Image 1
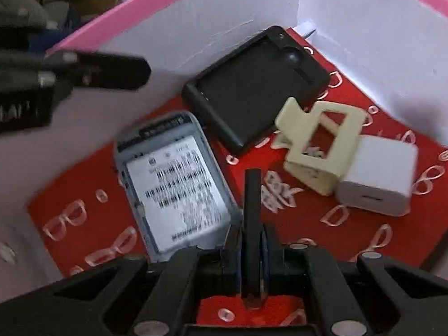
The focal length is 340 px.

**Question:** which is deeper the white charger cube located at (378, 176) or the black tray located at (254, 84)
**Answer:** the black tray

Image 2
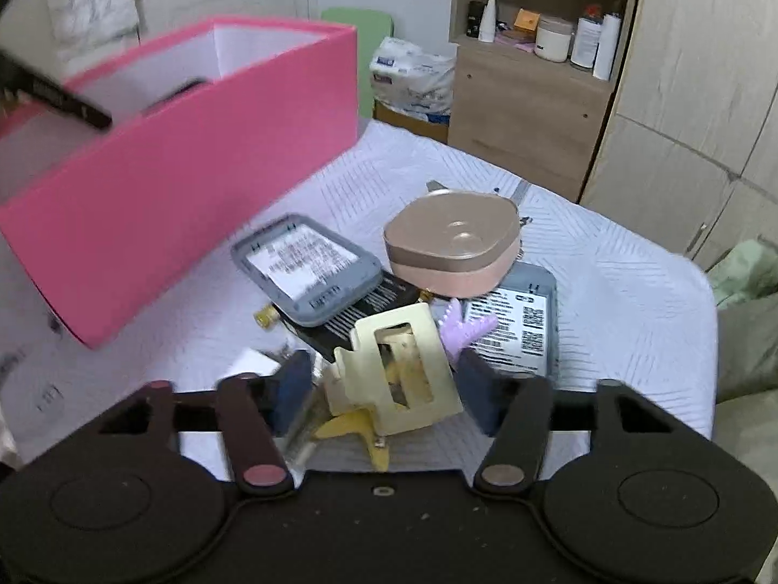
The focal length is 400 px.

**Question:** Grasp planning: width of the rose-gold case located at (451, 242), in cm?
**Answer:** 7.9 cm

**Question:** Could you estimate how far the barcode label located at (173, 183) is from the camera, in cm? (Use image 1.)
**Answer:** 20.2 cm

